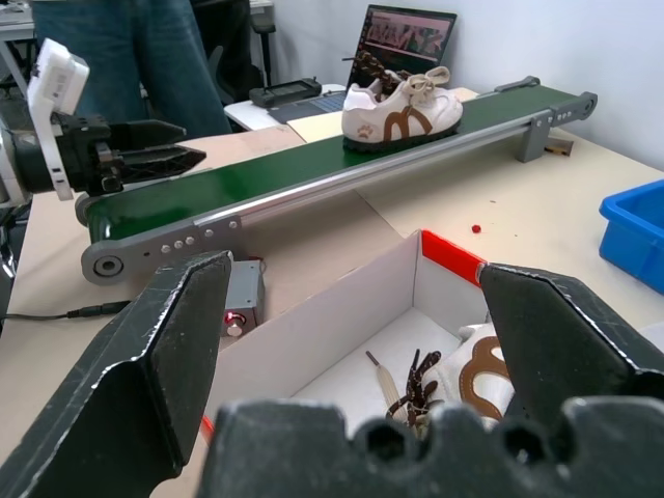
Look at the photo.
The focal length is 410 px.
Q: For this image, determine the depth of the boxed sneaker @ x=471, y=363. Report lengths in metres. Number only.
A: 0.244
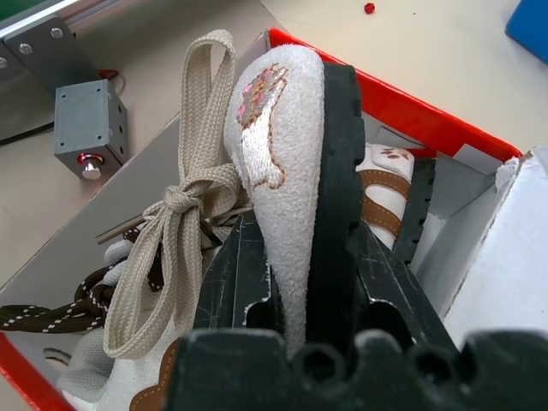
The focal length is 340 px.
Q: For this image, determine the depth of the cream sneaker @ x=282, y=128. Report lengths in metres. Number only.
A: 0.070
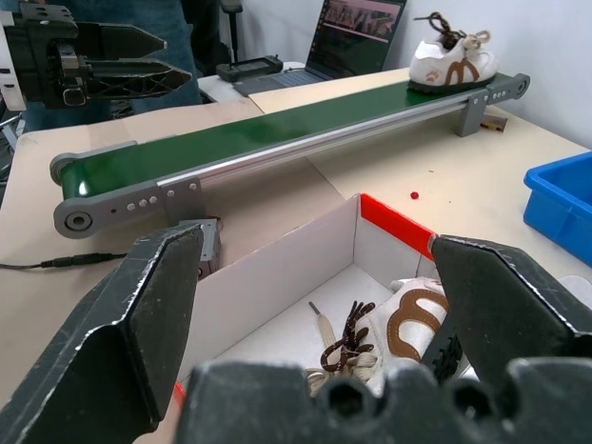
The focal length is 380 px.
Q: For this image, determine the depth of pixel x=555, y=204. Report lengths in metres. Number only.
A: 0.377
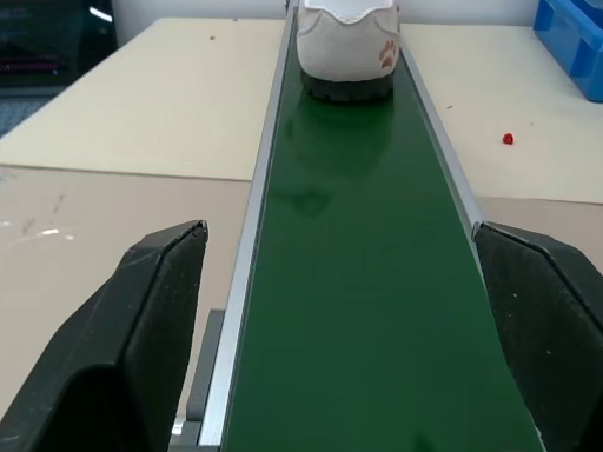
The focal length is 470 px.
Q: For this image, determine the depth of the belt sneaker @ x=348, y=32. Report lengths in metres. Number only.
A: 0.242
